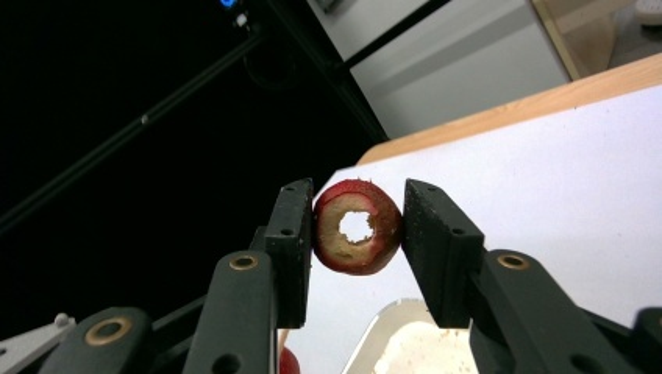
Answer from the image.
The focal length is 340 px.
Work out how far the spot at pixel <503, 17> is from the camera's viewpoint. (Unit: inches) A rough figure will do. 51
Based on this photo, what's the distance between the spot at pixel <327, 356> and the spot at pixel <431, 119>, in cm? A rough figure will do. 165
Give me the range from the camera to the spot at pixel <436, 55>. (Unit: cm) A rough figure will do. 155
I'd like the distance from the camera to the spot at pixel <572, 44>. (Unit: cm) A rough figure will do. 128
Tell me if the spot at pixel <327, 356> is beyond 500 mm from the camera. no
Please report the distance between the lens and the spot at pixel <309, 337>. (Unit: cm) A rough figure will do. 32
